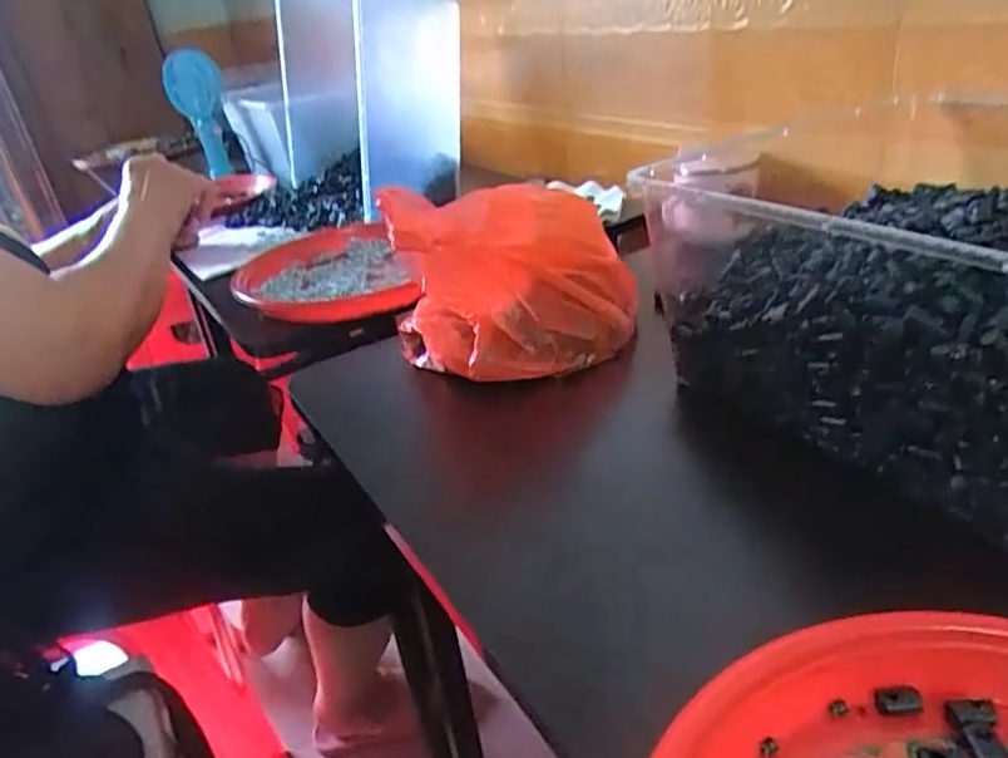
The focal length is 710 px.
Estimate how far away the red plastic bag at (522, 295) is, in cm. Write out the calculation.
Endpoints: (399, 326), (636, 325)
Real span ≈ 17.6 cm
Span in the image = √((636 − 399)² + (326 − 325)²) = 237 px
Depth = focal length × real span / span in the image = 710 × 17.6 / 237 = 52.7 cm
